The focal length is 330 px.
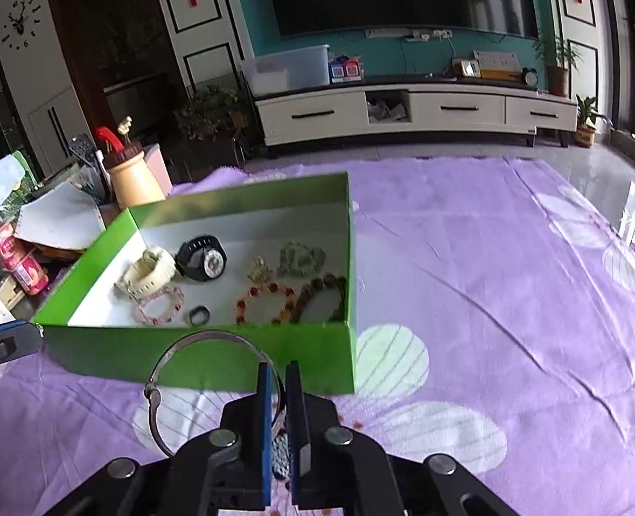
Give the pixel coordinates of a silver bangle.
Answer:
(177, 364)

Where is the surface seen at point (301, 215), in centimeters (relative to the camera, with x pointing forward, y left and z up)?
(36.0, 1.7, 4.6)

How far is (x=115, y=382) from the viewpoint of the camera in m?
0.24

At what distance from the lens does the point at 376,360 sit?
0.23 metres

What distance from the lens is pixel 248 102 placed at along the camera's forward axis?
1803 mm

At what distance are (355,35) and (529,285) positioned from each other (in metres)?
1.98

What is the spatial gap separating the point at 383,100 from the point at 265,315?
181.7cm

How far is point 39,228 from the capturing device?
0.37 m

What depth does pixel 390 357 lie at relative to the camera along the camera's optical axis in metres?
0.23

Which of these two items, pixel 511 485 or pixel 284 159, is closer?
pixel 511 485

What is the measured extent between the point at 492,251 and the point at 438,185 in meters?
0.16

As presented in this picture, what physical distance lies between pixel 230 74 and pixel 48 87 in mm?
1606

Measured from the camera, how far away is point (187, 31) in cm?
164.1

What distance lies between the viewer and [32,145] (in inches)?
80.40

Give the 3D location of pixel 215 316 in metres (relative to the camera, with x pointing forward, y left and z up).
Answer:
(0.290, 0.093, -0.053)

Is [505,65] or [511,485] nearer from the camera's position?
[511,485]

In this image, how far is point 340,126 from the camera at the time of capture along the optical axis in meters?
1.76

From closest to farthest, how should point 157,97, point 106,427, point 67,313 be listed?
point 106,427 → point 67,313 → point 157,97
